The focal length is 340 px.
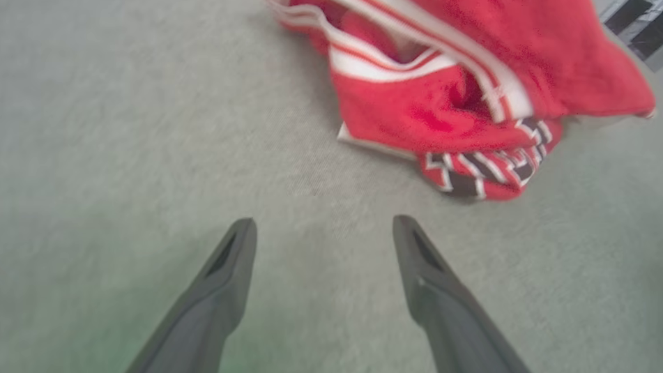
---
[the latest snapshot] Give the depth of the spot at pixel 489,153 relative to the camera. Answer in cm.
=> about 18.8cm
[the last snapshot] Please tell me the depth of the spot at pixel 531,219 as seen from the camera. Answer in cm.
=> about 21.7cm
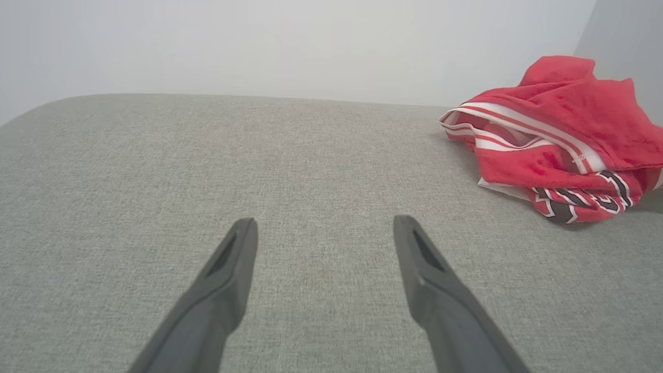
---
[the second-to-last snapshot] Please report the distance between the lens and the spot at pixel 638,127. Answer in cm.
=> about 33.9cm
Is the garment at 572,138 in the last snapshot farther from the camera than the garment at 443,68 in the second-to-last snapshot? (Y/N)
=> Y
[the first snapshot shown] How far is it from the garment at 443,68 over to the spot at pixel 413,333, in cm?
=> about 13.5cm
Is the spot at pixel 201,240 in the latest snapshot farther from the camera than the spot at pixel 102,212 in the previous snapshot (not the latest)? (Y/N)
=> Y
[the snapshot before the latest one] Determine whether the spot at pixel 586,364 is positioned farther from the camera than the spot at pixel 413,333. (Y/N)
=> Y
